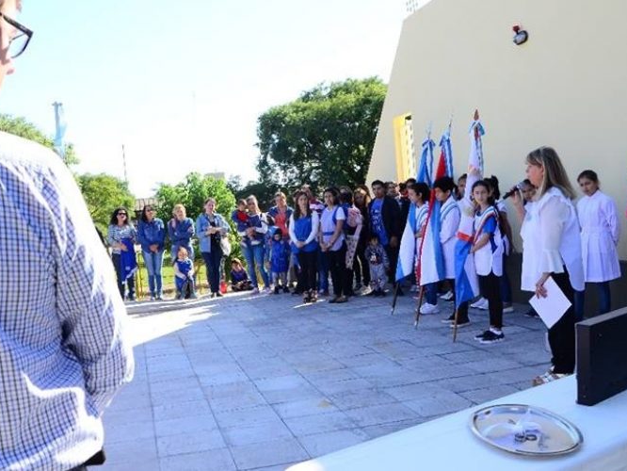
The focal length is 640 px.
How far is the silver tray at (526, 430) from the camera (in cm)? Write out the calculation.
Edge pixels: (469, 423), (583, 437)
Real span ≈ 32.3 cm
Span in pixels = √((583 - 469)² + (437 - 423)²) = 115 px
Distance from the camera = focal length · real span / span in pixels = 640 · 32.3 / 115 = 179.8 cm
